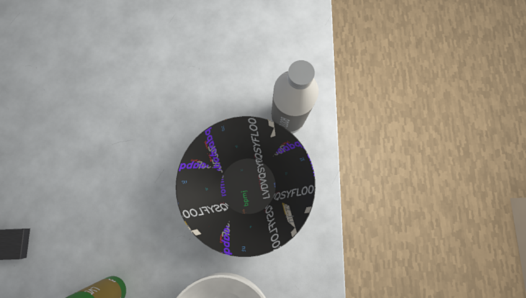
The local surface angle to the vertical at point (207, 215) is 39 degrees.
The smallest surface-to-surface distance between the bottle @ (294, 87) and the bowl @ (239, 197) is 0.8 cm.
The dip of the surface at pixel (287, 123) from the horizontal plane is 90 degrees.
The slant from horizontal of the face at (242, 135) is 51 degrees.
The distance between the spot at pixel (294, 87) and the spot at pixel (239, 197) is 20.8 cm.
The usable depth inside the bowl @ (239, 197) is 6.4 cm.
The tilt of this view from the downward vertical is 11 degrees.
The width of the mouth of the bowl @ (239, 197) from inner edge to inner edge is 19.3 cm.
